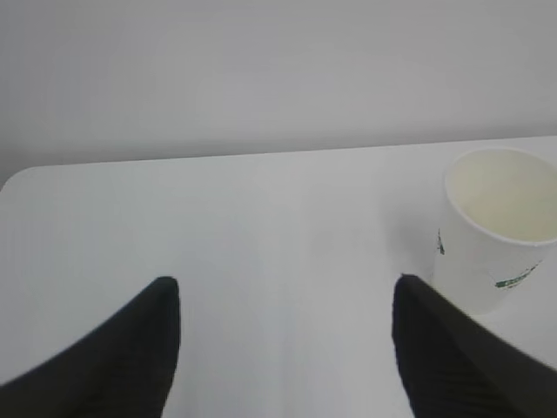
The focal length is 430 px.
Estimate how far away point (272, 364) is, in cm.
33.1
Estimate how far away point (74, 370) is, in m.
0.073
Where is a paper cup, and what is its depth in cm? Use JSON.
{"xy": [506, 241], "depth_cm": 25.7}
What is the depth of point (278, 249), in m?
0.405
